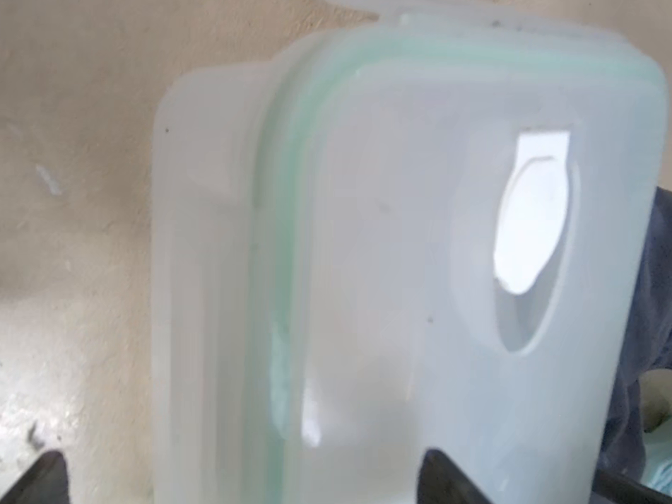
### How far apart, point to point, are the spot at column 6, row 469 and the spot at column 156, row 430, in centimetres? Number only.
4.2

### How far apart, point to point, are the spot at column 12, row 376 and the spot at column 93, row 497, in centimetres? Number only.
4.7

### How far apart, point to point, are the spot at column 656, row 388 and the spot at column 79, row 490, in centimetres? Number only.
53.4

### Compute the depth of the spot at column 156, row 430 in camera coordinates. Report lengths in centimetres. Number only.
14.8

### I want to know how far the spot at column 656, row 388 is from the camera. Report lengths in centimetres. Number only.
50.1

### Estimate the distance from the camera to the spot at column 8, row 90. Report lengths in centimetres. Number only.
9.8

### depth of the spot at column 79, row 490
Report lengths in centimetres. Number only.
8.1

